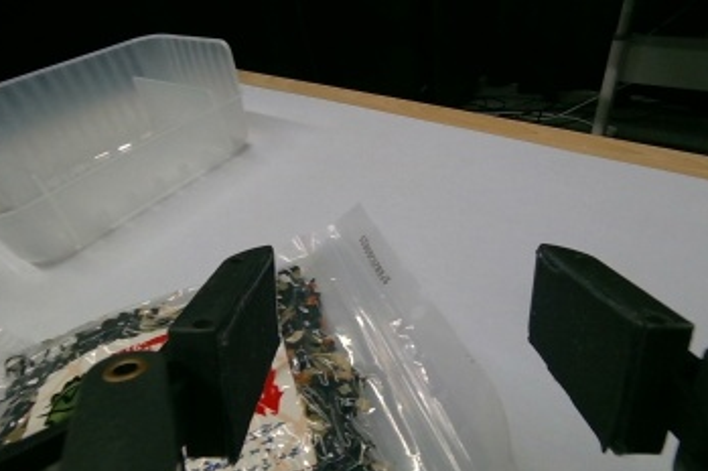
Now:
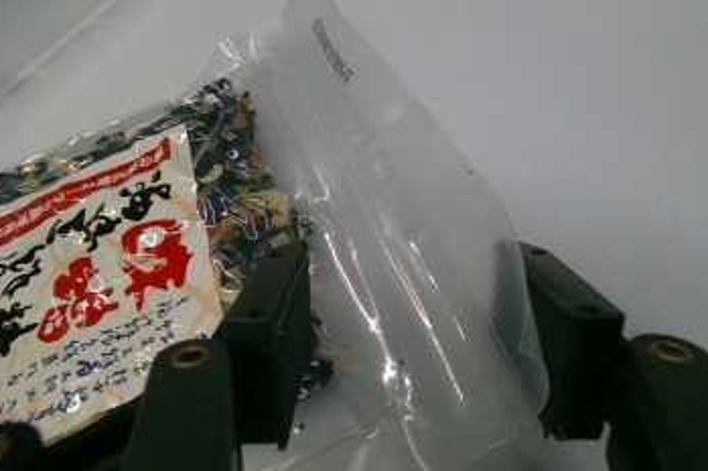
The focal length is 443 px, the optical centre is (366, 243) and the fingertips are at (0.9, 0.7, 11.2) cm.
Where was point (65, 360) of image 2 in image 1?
[193, 460]
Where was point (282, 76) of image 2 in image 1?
[338, 270]
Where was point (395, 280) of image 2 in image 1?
[426, 425]
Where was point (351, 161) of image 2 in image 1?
[391, 340]
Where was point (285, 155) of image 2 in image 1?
[342, 328]
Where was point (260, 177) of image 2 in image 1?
[329, 342]
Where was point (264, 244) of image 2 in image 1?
[334, 390]
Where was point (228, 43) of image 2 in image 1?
[297, 239]
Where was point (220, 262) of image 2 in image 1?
[305, 400]
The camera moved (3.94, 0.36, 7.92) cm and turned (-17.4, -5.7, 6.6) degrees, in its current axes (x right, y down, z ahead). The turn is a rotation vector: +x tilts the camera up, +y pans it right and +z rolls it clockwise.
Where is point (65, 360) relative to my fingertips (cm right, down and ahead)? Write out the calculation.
In image 1: (193, 460)
Lens distortion: small
Without the rotation = (193, 460) rotated by (17.4, 5.7, -6.6) degrees = (271, 320)
Parallax in x = 271 - 65 = 206 px
Pixels from centre = 271 - 366 = -95 px
Depth = (focal length * move right - pixels from centre * move ahead) / parallax = (443 * 3.94 - (-95) * 7.92) / 206 = (1745.42 - (-752.4)) / 206 = 2497.82 / 206 = 12.1 cm
Right of the camera = (x - centre x) * depth / focal length = (65 - 366) * 12.1 / 443 = -8.2 cm
Down from the camera = (y - centre y) * depth / focal length = (360 - 243) * 12.1 / 443 = 3.2 cm
From the fingertips = (right, down, depth) - fingertips = (-8.2, 3.2, 12.1) - (0.9, 0.7, 11.2) = (-9.1, 2.5, 0.9) cm
Between the fingers? no
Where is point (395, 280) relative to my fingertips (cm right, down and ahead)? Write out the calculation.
In image 1: (426, 425)
Lens distortion: small
Without the rotation = (426, 425) rotated by (17.4, 5.7, -6.6) degrees = (478, 273)
Parallax in x = 478 - 395 = 83 px
Pixels from centre = 478 - 366 = 112 px
Depth = (focal length * move right - pixels from centre * move ahead) / parallax = (443 * 3.94 - 112 * 7.92) / 83 = (1745.42 - 887.04) / 83 = 858.38 / 83 = 10.3 cm
Right of the camera = (x - centre x) * depth / focal length = (395 - 366) * 10.3 / 443 = 0.7 cm
Down from the camera = (y - centre y) * depth / focal length = (280 - 243) * 10.3 / 443 = 0.9 cm
From the fingertips = (right, down, depth) - fingertips = (0.7, 0.9, 10.3) - (0.9, 0.7, 11.2) = (-0.2, 0.2, -0.9) cm
Between the fingers? yes
